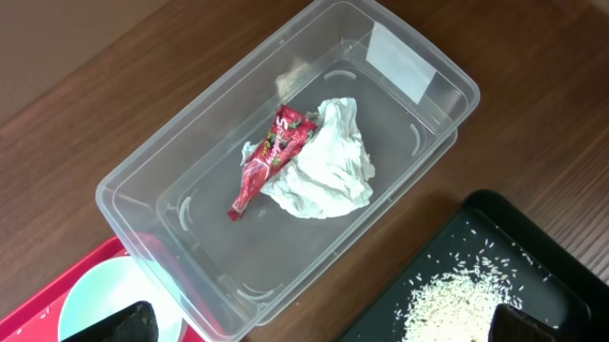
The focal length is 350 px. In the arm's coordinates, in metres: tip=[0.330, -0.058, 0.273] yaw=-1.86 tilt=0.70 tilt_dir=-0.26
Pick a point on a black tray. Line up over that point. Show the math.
Black tray: pixel (573, 301)
Where the gripper would land: (331, 297)
Error right in the image ≈ 0.254 m
Error up in the image ≈ -0.004 m
Image right, in the arm's axes = (cos(yaw), sin(yaw)) = (cos(-1.86), sin(-1.86)) = (-0.285, -0.958)
Image up, in the arm's axes = (-sin(yaw), cos(yaw)) = (0.958, -0.285)
Move = error right × image right + error up × image up = 0.254 × (-0.285, -0.958) + (-0.004) × (0.958, -0.285) = (-0.076, -0.242) m
Target = tip + move = (0.330, -0.058) + (-0.076, -0.242) = (0.254, -0.300) m
Distance to move = √((-0.076)² + (-0.242)²) = 0.254 m
Lined up already (within 0.02 m)? 0.254 ≥ 0.02, so no
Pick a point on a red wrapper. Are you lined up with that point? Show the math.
Red wrapper: pixel (291, 130)
Where the gripper would land: (331, 297)
Error right in the image ≈ -0.044 m
Error up in the image ≈ 0.176 m
Image right, in the arm's axes = (cos(yaw), sin(yaw)) = (cos(-1.86), sin(-1.86)) = (-0.285, -0.958)
Image up, in the arm's axes = (-sin(yaw), cos(yaw)) = (0.958, -0.285)
Move = error right × image right + error up × image up = -0.044 × (-0.285, -0.958) + 0.176 × (0.958, -0.285) = (0.181, -0.008) m
Target = tip + move = (0.330, -0.058) + (0.181, -0.008) = (0.511, -0.066) m
Distance to move = √(0.181² + (-0.008)²) = 0.181 m
Lined up (within 0.02 m)? 0.181 ≥ 0.02, so no
